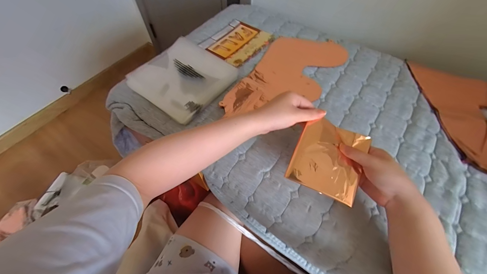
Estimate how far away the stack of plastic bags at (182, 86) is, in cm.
55.8
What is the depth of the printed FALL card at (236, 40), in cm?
65.8
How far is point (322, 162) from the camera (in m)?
0.364
